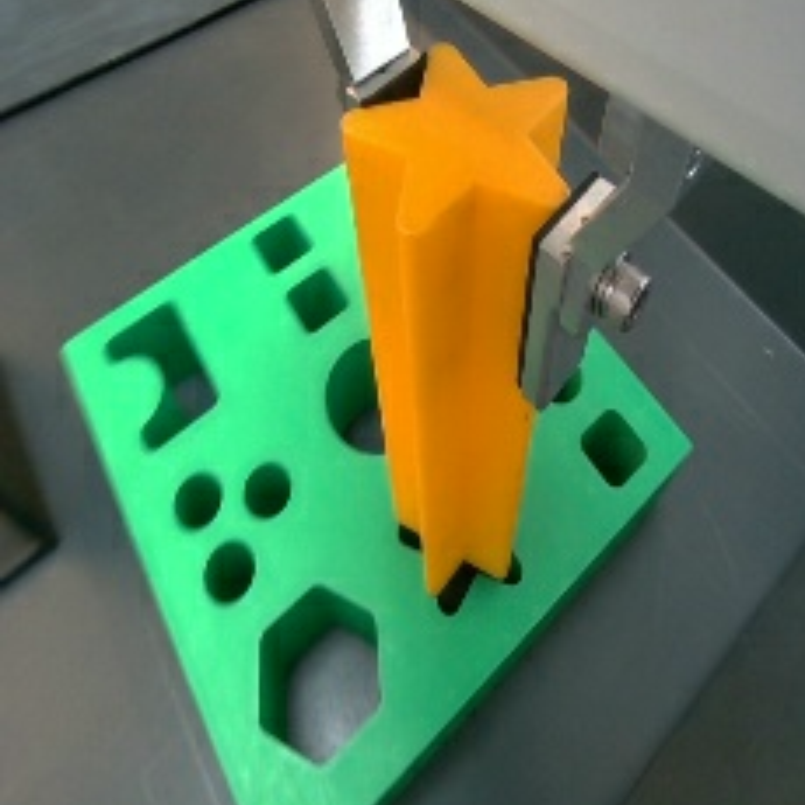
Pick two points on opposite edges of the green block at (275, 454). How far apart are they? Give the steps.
True span ≈ 23.7 cm
Edges: (120, 313), (506, 664)
Apparent span = √((506 − 120)² + (664 − 313)²) = 522 px
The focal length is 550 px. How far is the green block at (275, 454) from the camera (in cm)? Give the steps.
Depth = focal length × true span ÷ apparent span = 550 × 23.7 ÷ 522 = 25.0 cm
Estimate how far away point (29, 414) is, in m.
0.321
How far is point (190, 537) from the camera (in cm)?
24.0
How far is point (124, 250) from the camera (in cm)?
37.3
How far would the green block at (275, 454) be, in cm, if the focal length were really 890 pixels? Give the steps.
Depth = focal length × true span ÷ apparent span = 890 × 23.7 ÷ 522 = 40.4 cm
